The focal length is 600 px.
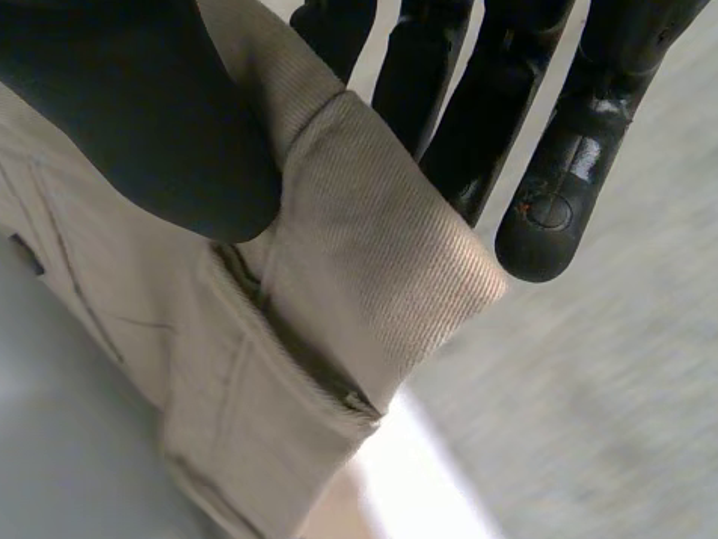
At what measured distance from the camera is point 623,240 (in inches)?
22.84

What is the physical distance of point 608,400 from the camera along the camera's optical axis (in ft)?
1.924

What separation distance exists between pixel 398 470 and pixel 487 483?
122 millimetres

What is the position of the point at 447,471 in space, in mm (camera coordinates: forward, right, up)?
(628, 93, -213)

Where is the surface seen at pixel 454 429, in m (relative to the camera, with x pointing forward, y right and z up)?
(0.638, 0.102, -0.171)

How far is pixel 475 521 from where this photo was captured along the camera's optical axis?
2.006 feet

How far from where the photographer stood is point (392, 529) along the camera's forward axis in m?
0.518

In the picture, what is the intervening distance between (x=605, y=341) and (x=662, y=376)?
0.060m

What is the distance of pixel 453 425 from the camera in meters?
0.639

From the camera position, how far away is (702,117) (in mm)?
555

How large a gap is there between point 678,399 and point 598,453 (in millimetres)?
92

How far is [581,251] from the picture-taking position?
59.4cm

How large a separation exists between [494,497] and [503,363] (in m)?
0.142

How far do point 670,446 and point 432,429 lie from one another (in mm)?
232

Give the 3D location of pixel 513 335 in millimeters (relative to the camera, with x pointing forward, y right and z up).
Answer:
(617, 160, -68)

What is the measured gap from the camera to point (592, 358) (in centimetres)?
59.1

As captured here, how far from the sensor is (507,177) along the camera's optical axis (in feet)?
2.024

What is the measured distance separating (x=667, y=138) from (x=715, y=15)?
118mm
